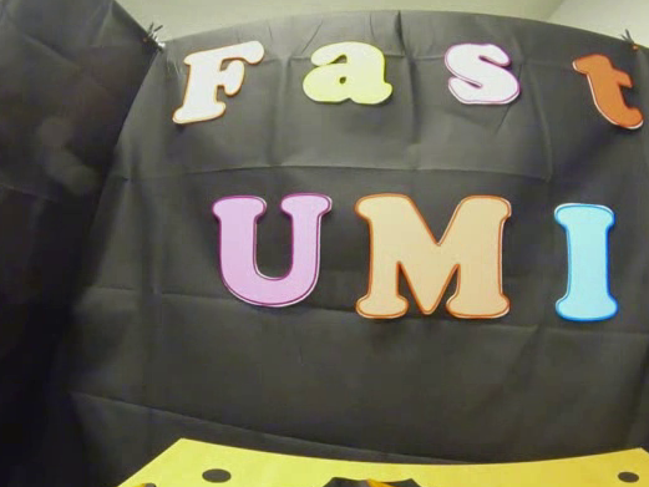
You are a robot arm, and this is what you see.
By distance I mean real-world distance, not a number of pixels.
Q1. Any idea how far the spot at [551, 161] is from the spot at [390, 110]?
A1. 0.439 metres.

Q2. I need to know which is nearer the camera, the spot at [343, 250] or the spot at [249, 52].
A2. The spot at [343, 250].

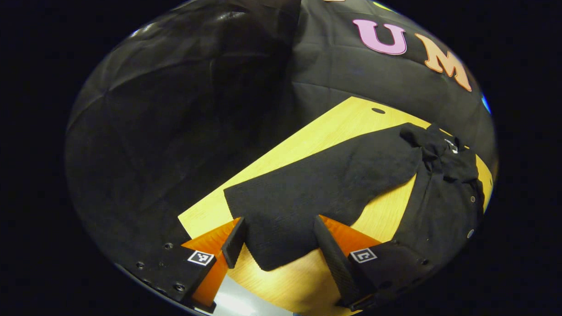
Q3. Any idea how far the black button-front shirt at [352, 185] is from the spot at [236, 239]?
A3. 0.149 metres.

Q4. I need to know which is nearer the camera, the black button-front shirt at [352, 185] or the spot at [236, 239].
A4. The spot at [236, 239].

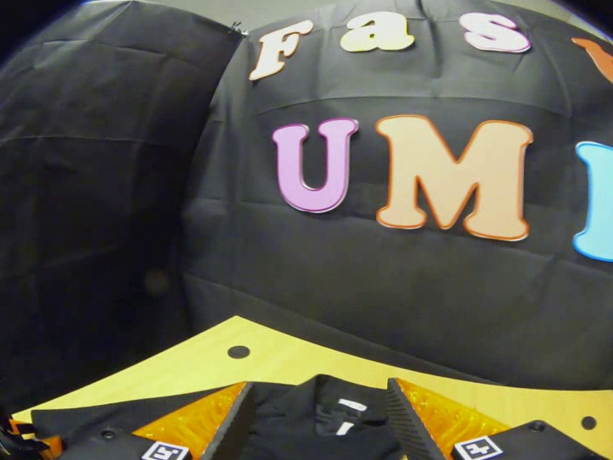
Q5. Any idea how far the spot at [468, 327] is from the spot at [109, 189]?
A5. 1.186 metres.

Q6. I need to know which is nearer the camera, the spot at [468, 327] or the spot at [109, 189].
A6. The spot at [468, 327].

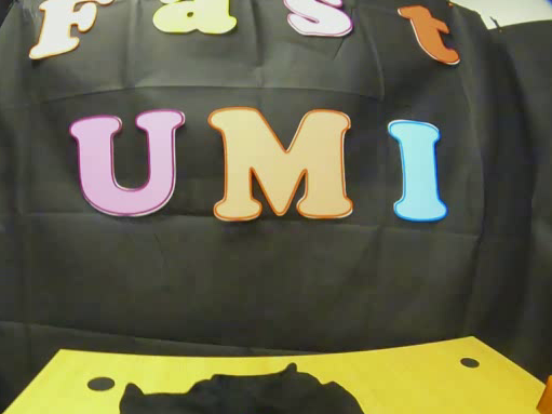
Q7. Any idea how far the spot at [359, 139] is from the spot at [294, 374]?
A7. 0.661 metres.

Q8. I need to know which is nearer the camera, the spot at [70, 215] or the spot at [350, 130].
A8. The spot at [70, 215].

